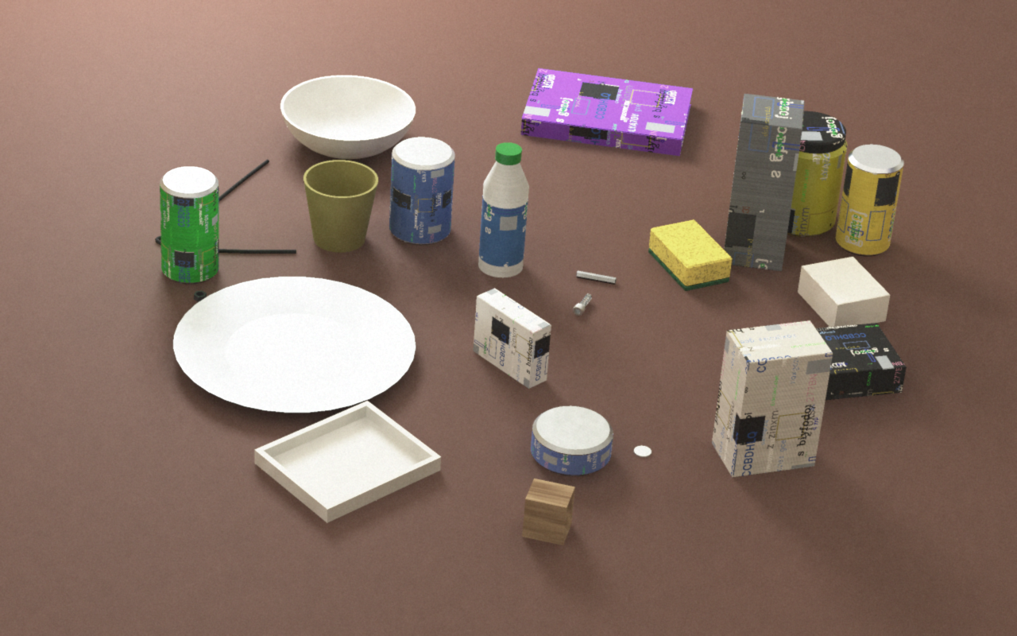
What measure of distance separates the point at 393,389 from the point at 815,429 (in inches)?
18.06

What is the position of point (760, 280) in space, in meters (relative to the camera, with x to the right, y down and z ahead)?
(0.298, -0.045, 2.896)

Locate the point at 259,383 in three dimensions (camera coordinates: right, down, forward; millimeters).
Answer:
(-269, 71, 2651)

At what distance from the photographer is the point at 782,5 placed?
351.6 centimetres

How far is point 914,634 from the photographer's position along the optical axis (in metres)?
2.376

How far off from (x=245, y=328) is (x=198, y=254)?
0.115 metres

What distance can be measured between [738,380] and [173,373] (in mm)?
618

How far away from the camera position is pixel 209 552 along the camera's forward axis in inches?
95.00

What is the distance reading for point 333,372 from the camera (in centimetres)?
267.7

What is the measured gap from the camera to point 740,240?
9.512 feet

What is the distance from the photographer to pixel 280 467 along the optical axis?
250.7cm

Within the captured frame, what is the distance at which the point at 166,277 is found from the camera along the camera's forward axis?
9.261 feet

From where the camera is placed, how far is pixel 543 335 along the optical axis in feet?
8.706

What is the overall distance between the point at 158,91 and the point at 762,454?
105.2 centimetres

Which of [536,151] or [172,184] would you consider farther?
[536,151]

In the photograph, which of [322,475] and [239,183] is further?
[239,183]

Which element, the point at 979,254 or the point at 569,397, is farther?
the point at 979,254
